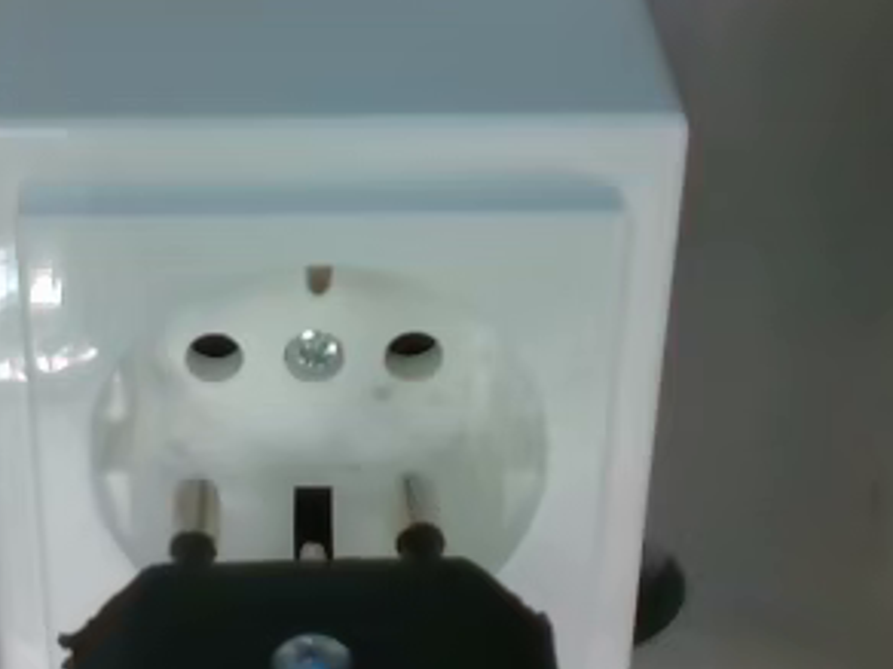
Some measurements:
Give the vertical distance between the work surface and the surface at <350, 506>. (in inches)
1.3 inches

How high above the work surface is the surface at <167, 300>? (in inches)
1.9 inches

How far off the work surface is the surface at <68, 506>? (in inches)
1.9 inches

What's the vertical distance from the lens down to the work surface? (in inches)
7.2 inches

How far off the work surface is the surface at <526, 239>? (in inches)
1.9 inches

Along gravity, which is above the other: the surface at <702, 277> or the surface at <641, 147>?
The surface at <641, 147>

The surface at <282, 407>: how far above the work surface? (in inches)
1.3 inches

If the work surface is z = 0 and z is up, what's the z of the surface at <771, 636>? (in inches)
0.0 inches

